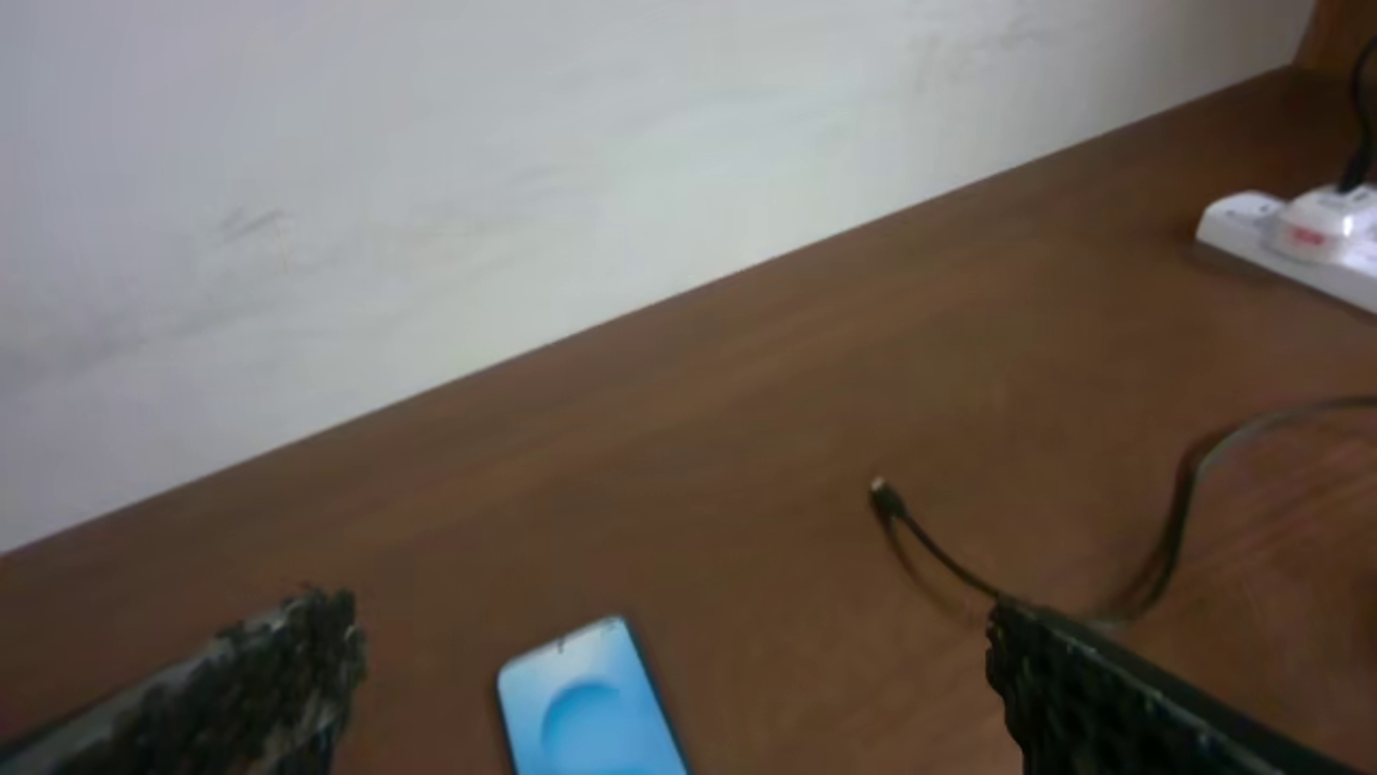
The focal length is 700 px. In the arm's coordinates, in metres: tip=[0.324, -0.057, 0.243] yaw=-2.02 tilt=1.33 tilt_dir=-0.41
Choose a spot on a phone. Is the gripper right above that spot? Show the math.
Phone: at (586, 720)
Going straight down, the gripper lands: below the picture
Error right in the picture ≈ -0.091 m
Error up in the picture ≈ 0.104 m
Picture right, in the arm's axes = (cos(yaw), sin(yaw)) = (cos(-2.02), sin(-2.02)) = (-0.434, -0.901)
Picture up, in the arm's axes = (-sin(yaw), cos(yaw)) = (0.901, -0.434)
Move = error right × picture right + error up × picture up = -0.091 × (-0.434, -0.901) + 0.104 × (0.901, -0.434) = (0.133, 0.037) m
New position = tip + move = (0.324, -0.057) + (0.133, 0.037) = (0.457, -0.020) m
Length of the move = √(0.133² + 0.037²) = 0.138 m
Lined up (within 0.02 m)? 0.138 ≥ 0.02, so no
